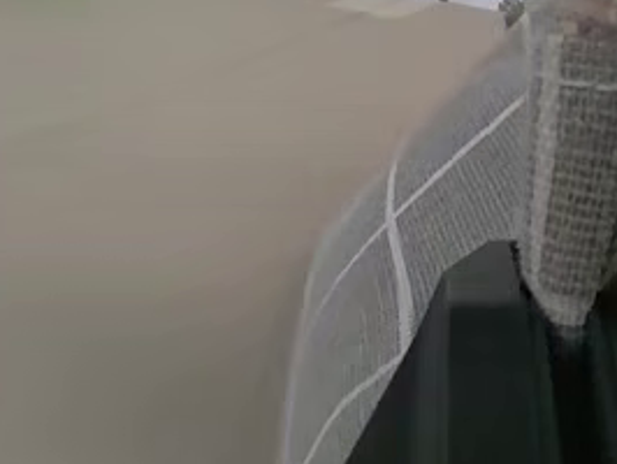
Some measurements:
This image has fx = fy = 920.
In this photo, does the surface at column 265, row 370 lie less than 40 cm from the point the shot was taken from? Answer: yes
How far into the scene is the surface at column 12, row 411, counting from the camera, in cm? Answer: ~21.6 cm
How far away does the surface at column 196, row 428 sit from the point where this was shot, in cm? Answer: ~21.1 cm
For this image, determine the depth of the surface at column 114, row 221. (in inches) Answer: ~12.1 in
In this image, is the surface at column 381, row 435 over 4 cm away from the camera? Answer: yes
